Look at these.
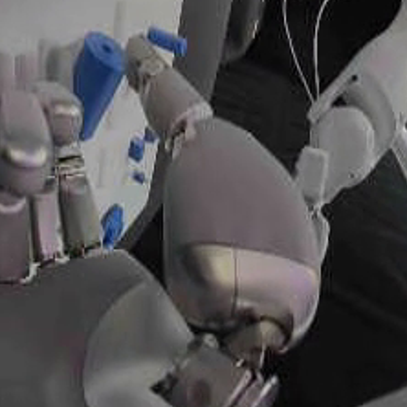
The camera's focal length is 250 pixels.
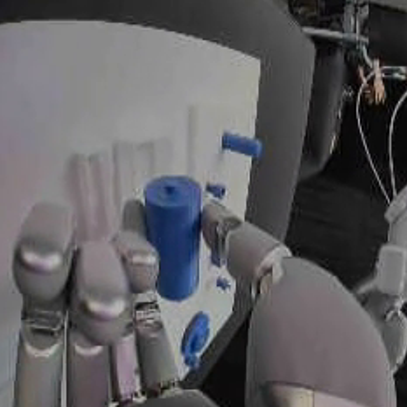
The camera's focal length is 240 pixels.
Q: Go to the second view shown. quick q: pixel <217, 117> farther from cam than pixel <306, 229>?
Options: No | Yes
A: No
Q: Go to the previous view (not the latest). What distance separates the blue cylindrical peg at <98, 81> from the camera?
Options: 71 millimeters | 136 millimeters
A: 136 millimeters
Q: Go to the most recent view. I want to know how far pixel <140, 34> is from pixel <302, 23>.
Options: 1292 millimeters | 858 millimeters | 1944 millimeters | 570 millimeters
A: 1292 millimeters
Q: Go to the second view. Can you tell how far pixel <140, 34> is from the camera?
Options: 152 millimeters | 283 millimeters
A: 152 millimeters
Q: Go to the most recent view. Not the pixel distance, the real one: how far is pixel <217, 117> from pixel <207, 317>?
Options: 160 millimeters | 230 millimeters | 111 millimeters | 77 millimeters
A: 230 millimeters
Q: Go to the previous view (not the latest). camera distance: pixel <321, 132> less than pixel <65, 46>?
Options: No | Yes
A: No
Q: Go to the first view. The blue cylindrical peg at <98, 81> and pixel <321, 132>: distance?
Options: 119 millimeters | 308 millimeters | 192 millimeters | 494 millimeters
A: 308 millimeters
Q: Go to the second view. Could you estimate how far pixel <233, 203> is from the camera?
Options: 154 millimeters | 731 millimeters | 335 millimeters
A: 335 millimeters
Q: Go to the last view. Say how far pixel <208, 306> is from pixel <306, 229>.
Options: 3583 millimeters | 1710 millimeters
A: 1710 millimeters
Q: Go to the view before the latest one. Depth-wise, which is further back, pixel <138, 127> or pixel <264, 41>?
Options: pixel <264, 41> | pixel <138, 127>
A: pixel <264, 41>
